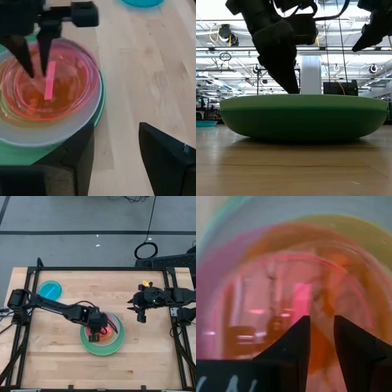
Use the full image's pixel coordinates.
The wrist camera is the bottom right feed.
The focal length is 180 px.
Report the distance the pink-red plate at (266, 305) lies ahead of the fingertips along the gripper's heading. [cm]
Approx. 3.0 centimetres.
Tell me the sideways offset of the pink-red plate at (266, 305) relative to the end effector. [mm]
Best guess: 41 millimetres to the left.
